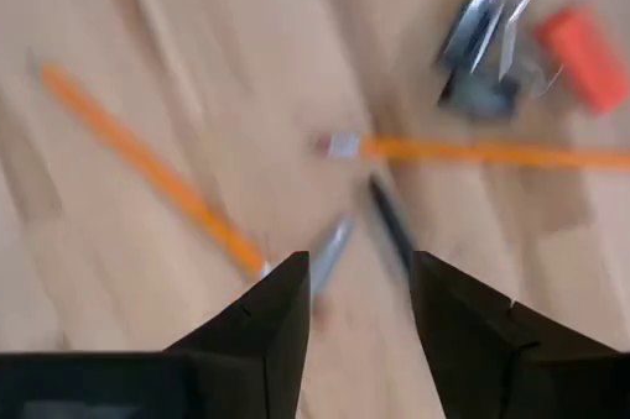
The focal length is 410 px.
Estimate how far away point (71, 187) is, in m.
0.230
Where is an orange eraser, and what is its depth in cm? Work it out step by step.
Position in the image: (572, 37)
Opposite edges: (557, 14), (618, 105)
Size in the image = √((618 - 557)² + (105 - 14)²) = 110 px
Physical size ≈ 4.9 cm
Distance = focal length × physical size / size in the image = 410 × 4.9 / 110 = 18.3 cm
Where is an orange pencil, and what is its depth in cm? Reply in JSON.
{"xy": [118, 136], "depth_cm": 22.0}
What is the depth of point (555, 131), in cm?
19.1
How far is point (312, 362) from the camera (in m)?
0.232
